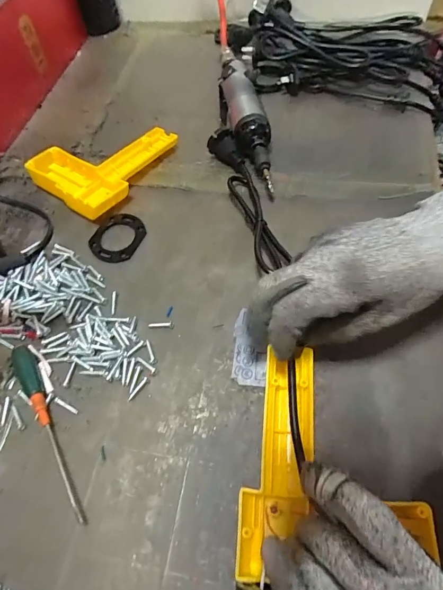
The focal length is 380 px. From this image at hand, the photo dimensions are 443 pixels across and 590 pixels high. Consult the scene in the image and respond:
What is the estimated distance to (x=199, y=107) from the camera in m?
0.52

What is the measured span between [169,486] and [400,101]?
48.1cm

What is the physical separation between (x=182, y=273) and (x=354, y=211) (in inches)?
7.21

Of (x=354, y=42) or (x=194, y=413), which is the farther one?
(x=354, y=42)

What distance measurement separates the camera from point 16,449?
0.29m

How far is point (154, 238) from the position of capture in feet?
1.25

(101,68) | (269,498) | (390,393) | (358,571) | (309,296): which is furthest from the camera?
(101,68)

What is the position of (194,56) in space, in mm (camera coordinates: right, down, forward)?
(-41, -362, 578)

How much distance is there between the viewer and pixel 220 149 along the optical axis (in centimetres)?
42.7

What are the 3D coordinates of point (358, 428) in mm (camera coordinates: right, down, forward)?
(101, 99, 280)

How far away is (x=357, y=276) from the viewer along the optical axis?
0.23m

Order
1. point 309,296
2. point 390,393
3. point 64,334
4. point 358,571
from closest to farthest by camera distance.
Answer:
point 358,571 < point 309,296 < point 390,393 < point 64,334

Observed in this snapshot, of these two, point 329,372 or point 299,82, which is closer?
point 329,372

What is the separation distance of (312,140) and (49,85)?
0.38 meters

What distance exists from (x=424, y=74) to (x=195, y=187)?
349mm

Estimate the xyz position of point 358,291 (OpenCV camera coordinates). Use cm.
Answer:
(8.1, -0.2, 22.4)

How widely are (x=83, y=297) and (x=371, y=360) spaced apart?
258 millimetres

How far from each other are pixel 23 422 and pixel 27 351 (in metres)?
0.06

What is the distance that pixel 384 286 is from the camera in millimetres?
226

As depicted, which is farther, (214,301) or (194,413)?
(214,301)

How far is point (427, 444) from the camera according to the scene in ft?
0.88

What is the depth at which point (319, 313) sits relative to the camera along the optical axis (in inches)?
8.99

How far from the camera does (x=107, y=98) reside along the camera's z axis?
20.94 inches
